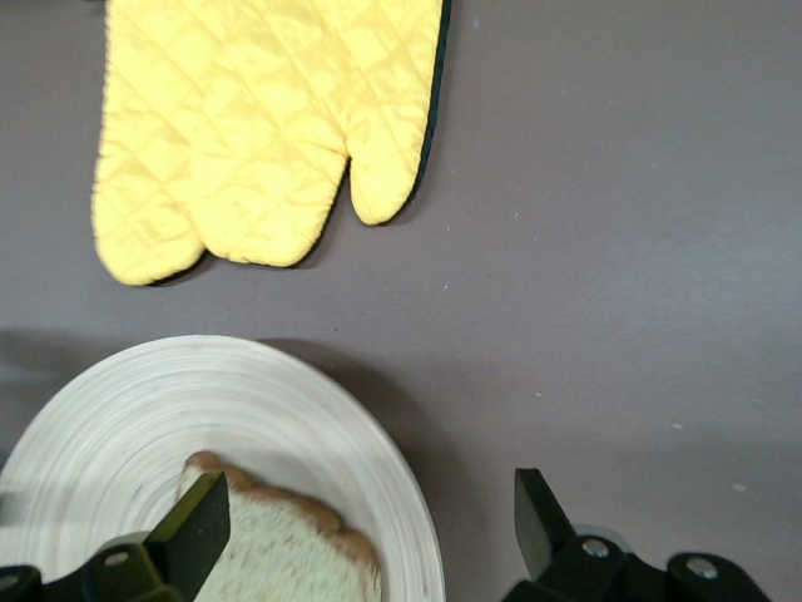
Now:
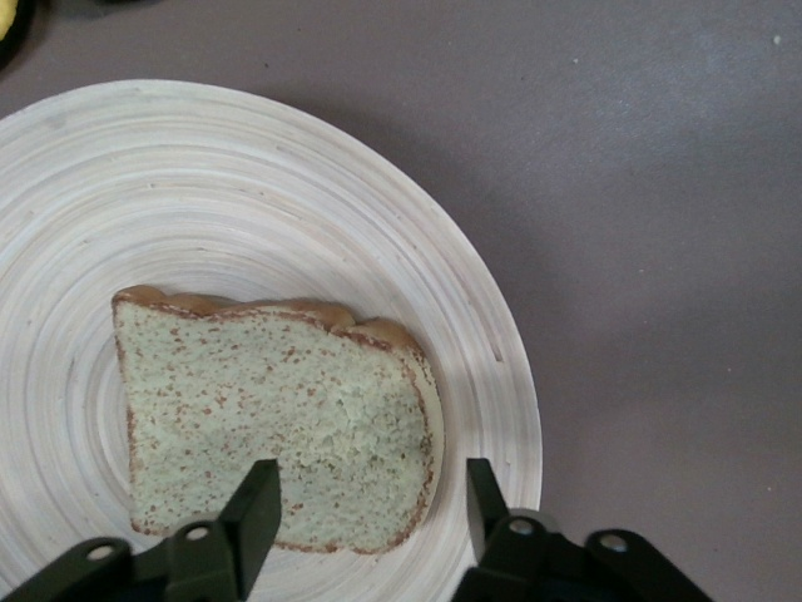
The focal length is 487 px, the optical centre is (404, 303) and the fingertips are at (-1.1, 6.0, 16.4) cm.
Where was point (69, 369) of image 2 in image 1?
[135, 492]
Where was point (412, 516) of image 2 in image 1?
out of view
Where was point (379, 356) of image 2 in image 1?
[346, 563]
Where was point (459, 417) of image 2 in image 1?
out of view
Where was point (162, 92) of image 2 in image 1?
[264, 351]
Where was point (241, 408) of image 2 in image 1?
[242, 567]
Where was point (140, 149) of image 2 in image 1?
[239, 374]
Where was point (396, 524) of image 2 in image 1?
out of view
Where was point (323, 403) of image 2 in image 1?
[300, 584]
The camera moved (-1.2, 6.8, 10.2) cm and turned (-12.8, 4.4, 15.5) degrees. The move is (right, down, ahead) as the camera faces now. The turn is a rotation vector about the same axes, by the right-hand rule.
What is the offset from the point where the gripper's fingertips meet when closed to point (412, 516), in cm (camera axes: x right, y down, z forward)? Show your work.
Match in image 1: out of view, so can't triangulate
Depth by eye ≈ 20.2 cm
Right of the camera = (x − centre x) × depth / focal length = (412 − 404) × 20.2 / 487 = 0.3 cm
Down from the camera = (y − centre y) × depth / focal length = (516 − 303) × 20.2 / 487 = 8.8 cm
From the fingertips = (right, down, depth) − fingertips = (0.3, 8.8, 20.2) − (-1.1, 6.0, 16.4) = (1.4, 2.8, 3.8) cm
Between the fingers? no
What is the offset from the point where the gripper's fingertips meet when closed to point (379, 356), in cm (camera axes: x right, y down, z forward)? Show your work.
Match in image 1: (346, 563)
Lens distortion: small
Corrected for the turn = (346, 563) rotated by (12.8, -4.4, -15.5) degrees = (367, 449)
Shift in y = 449 − 356 = 93 px
Pixels from centre = 449 − 303 = 146 px
Depth = (focal length × move down − pixels from centre × move ahead) / shift = (487 × 6.8 − 146 × 10.2) / 93 = (3311.6 − 1489.2) / 93 = 1822.4 / 93 = 19.6 cm
Right of the camera = (x − centre x) × depth / focal length = (379 − 404) × 19.6 / 487 = -1.0 cm
Down from the camera = (y − centre y) × depth / focal length = (356 − 303) × 19.6 / 487 = 2.1 cm
From the fingertips = (right, down, depth) − fingertips = (-1.0, 2.1, 19.6) − (-1.1, 6.0, 16.4) = (0.1, -3.9, 3.2) cm
Between the fingers? no
